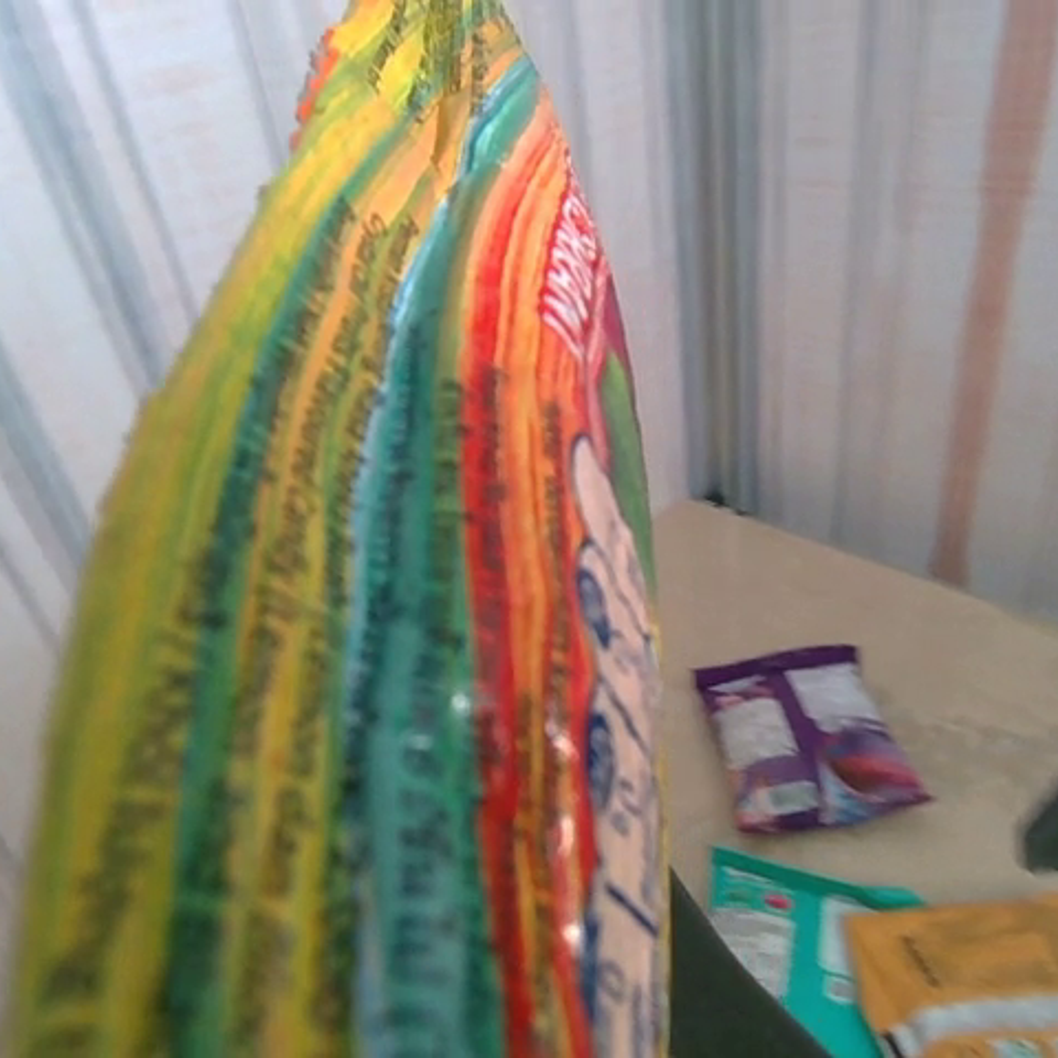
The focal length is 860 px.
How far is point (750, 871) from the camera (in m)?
0.560
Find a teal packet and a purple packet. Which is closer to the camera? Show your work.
Teal packet: pixel (776, 913), depth ≈ 52.7 cm
Purple packet: pixel (812, 754), depth ≈ 61.7 cm
Comparison: 52.7 < 61.7
Closer to the camera: teal packet
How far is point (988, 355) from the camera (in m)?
0.731
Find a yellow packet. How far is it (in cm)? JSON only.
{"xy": [1017, 979], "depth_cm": 44.9}
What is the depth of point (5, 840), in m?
0.556
